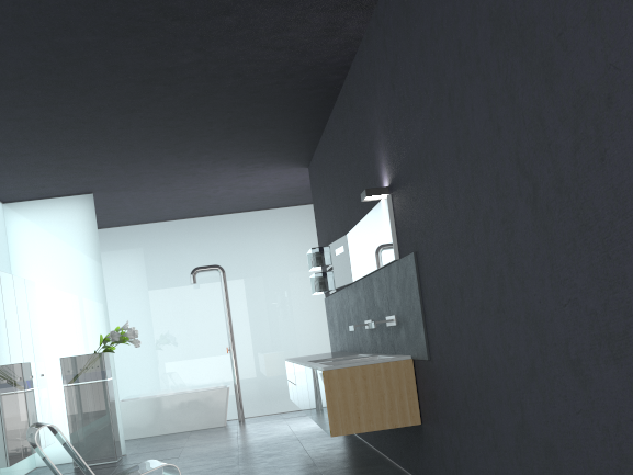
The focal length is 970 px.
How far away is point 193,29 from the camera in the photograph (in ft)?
25.0

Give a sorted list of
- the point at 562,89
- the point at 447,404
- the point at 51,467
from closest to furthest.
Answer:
the point at 562,89 < the point at 447,404 < the point at 51,467

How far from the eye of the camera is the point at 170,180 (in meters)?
13.9

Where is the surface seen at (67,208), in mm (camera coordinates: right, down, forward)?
(-3547, -397, 14014)

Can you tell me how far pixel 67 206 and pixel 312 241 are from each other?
541cm

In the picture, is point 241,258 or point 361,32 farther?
point 241,258

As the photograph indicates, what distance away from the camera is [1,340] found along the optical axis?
1097 cm

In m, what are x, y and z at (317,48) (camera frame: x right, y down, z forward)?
(0.01, -1.61, 8.54)

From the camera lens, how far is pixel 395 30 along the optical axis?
700cm

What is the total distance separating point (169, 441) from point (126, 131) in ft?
20.1

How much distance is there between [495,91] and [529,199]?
64 centimetres

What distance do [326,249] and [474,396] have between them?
6873 millimetres

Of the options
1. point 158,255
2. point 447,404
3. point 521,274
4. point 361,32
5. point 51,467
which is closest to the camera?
point 521,274

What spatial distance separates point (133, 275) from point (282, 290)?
107 inches

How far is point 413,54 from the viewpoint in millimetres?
6524

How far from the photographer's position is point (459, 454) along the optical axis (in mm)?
6473

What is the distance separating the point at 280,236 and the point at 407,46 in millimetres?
11574

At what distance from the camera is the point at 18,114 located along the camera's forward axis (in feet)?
30.8

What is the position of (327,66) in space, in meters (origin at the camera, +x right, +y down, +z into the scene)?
(0.10, -1.57, 9.12)

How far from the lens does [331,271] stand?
41.4 ft

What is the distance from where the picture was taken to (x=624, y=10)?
3.26 m

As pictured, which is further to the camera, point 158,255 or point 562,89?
point 158,255

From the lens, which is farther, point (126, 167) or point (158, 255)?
point (158, 255)
